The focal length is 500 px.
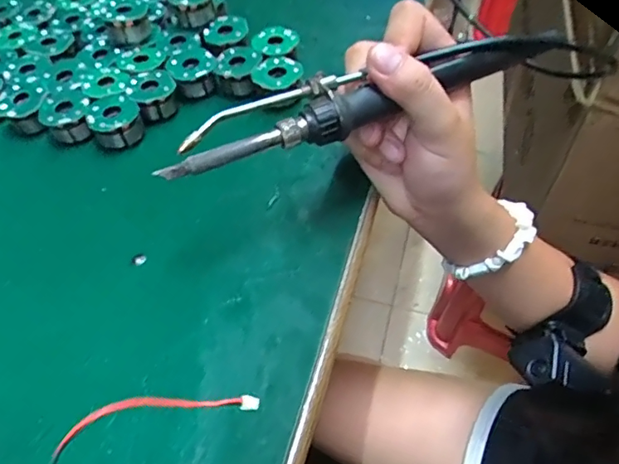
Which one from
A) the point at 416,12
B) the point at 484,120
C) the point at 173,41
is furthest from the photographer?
the point at 484,120

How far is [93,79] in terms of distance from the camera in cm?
33.5

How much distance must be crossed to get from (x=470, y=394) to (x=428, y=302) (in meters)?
0.651

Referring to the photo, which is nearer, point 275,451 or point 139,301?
point 275,451

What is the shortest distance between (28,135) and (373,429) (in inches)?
14.82

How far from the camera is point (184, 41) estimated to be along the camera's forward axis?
36.0 centimetres

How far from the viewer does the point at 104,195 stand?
0.302m

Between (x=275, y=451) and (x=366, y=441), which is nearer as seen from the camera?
(x=275, y=451)

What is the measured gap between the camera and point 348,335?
116.9cm

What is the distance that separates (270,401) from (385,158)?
0.131 m

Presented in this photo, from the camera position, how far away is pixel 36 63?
13.70 inches

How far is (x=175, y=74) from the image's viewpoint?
1.097 ft

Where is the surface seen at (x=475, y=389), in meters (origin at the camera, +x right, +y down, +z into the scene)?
(0.147, 0.140, 0.445)

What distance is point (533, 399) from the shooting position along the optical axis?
0.321 m

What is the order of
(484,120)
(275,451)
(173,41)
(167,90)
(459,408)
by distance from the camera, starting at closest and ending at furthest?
(275,451) → (167,90) → (173,41) → (459,408) → (484,120)

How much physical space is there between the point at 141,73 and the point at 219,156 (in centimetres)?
15.8

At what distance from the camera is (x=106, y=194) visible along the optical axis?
303 mm

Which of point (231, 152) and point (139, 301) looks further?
point (139, 301)

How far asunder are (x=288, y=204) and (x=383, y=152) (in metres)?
0.064

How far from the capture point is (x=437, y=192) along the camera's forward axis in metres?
0.256

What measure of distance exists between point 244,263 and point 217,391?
67 millimetres

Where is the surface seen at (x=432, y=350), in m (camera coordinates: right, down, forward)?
(0.257, 0.248, 1.047)

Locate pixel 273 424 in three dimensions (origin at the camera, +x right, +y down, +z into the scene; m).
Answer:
(-0.015, 0.082, 0.213)
